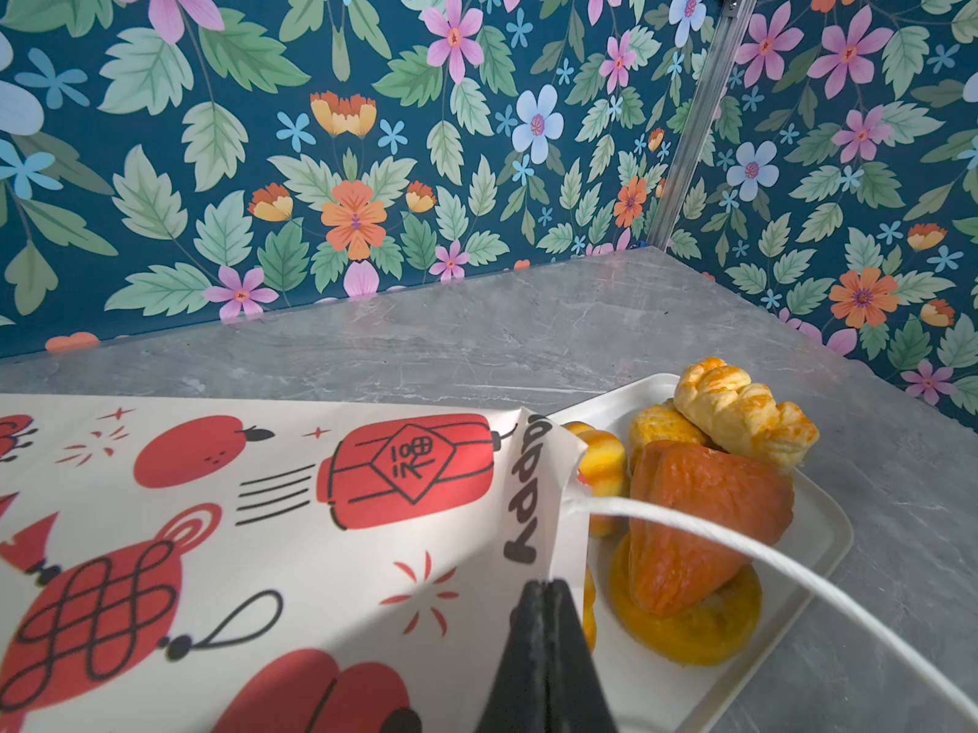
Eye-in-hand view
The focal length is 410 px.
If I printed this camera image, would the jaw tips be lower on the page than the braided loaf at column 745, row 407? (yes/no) Yes.
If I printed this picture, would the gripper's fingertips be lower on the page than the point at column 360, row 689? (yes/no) No.
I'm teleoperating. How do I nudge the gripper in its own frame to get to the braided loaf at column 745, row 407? 6.2 inches right, 3.1 inches down and 8.3 inches forward.
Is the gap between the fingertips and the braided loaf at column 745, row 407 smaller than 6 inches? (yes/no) No.
